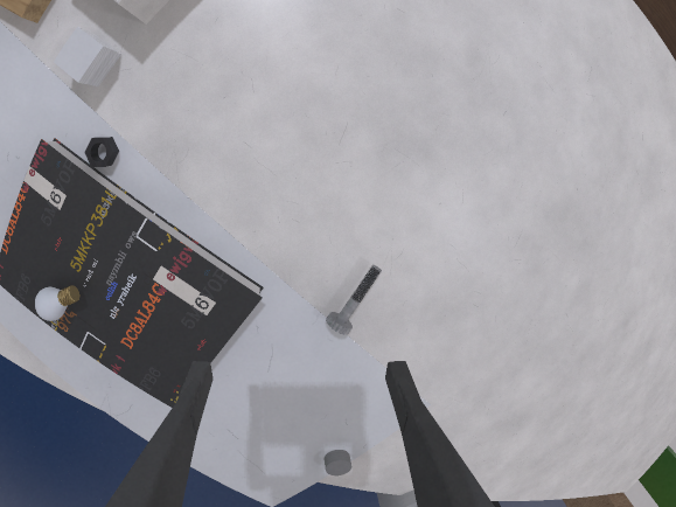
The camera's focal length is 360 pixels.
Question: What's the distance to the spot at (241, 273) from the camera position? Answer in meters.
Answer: approx. 0.233 meters

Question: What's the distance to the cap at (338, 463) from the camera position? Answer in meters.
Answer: approx. 0.291 meters

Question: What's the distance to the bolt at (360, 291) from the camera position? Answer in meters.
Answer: approx. 0.239 meters

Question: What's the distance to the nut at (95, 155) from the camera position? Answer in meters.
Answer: approx. 0.189 meters

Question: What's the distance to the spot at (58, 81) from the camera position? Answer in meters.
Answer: approx. 0.170 meters

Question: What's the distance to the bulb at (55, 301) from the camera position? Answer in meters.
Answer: approx. 0.184 meters

